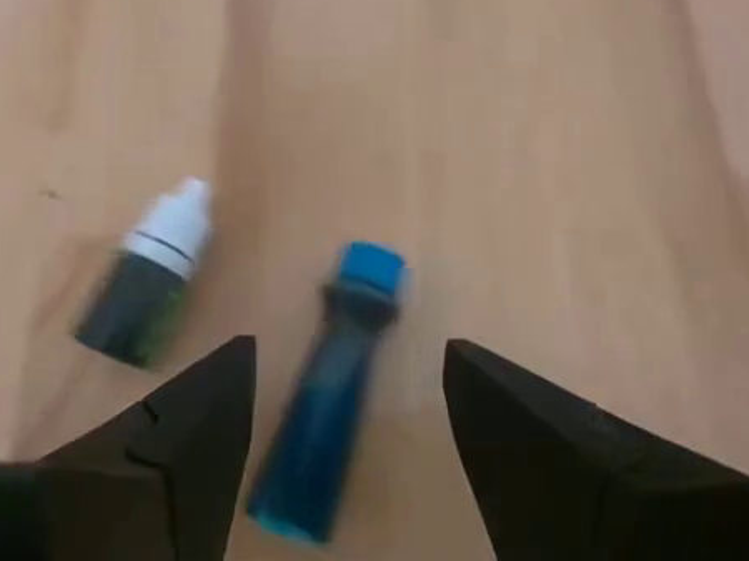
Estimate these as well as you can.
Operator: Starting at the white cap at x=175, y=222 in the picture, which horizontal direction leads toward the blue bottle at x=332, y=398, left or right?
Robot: right
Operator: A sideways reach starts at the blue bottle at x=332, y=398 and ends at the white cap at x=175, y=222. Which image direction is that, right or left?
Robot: left
